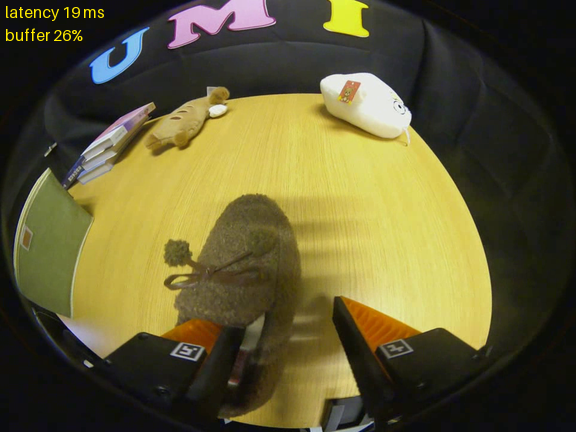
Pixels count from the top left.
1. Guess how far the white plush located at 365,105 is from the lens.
0.263 m
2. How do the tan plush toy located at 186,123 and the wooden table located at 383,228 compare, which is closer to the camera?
the wooden table
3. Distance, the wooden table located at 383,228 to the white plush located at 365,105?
0.239 m
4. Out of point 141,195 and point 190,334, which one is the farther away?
point 141,195
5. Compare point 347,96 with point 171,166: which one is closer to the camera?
point 347,96
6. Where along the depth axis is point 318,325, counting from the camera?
0.158 m
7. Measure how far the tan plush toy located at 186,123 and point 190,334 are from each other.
0.420 m
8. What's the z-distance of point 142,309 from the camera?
0.172 m
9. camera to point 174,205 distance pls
0.260 m
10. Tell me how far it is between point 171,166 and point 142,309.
0.287 m
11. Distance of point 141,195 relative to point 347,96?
0.405 m
